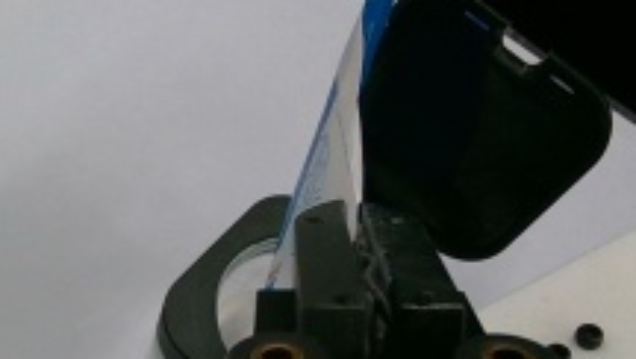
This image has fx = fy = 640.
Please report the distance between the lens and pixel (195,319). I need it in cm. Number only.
18.7
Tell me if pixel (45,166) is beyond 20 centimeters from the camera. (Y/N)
Y
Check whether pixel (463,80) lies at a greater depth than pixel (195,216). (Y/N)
N
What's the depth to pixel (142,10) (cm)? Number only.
36.9
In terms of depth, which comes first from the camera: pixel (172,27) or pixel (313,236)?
pixel (313,236)
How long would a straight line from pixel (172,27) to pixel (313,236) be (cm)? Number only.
29.4
